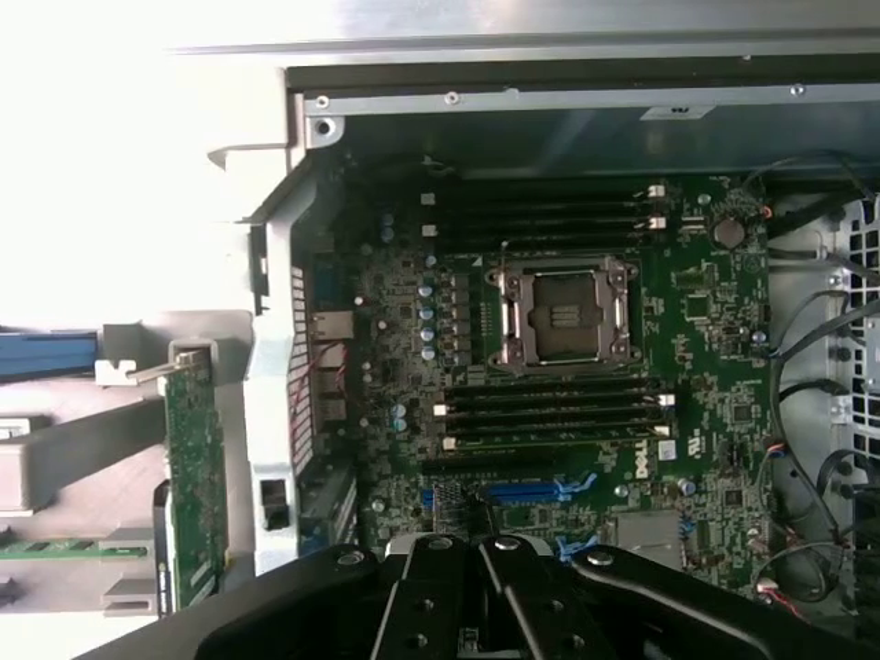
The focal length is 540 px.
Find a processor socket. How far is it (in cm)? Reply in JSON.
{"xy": [564, 305], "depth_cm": 36.0}
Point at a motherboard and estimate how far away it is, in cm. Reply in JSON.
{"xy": [552, 356], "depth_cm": 35.9}
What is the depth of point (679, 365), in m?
0.366
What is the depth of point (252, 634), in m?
0.082
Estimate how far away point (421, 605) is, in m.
0.084
